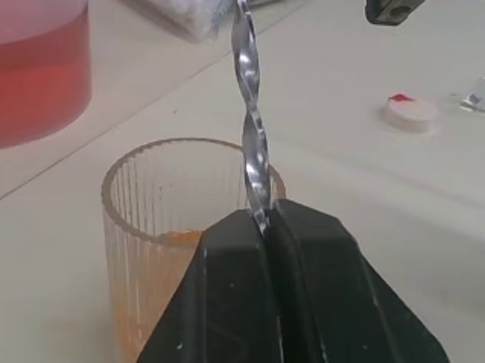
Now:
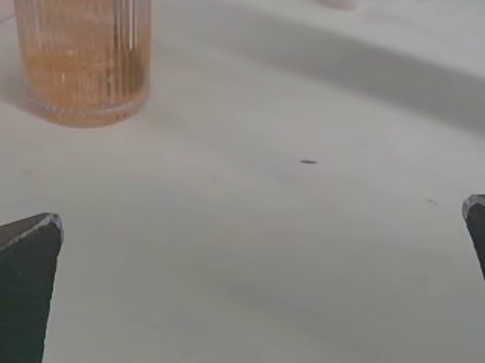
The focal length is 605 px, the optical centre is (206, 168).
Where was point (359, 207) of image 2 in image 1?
out of view
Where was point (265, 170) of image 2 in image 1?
hidden
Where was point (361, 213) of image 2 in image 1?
out of view
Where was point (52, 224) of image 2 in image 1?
on the gripper
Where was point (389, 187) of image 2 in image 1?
[479, 354]
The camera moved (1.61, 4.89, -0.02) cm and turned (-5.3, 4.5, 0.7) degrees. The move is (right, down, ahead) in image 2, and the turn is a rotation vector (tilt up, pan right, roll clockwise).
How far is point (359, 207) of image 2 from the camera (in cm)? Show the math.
Match in image 1: out of view, so can't triangulate
Depth by eye: about 27.6 cm
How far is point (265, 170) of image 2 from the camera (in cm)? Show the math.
Match in image 1: hidden, so can't triangulate
Depth by eye: about 29.5 cm
